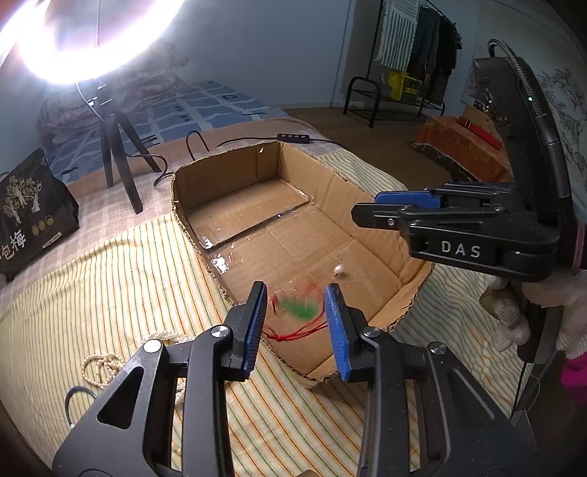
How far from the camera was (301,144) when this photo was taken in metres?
0.455

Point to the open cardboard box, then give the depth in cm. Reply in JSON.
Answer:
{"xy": [228, 176], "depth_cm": 29.1}

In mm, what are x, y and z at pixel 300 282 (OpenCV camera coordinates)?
(7, 50, 221)

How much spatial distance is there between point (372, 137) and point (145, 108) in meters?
1.420

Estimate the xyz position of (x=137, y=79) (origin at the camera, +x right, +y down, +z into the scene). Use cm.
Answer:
(-67.1, -65.5, 62.5)

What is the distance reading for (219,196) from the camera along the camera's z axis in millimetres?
296

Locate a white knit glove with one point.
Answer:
[514,308]

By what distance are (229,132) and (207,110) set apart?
309 millimetres

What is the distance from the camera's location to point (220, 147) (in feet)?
1.371

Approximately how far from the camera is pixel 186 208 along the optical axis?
26.8 centimetres

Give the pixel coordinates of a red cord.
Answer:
(294, 335)

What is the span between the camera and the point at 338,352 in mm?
77

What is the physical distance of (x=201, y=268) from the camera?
22.4 cm

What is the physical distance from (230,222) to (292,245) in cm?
8.1

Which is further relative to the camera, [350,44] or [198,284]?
[350,44]

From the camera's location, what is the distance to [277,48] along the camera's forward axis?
1293mm

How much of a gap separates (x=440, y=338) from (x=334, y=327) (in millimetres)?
183

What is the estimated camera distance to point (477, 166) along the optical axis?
1.056m

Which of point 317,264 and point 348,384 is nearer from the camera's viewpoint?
point 348,384

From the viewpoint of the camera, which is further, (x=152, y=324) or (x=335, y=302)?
(x=152, y=324)
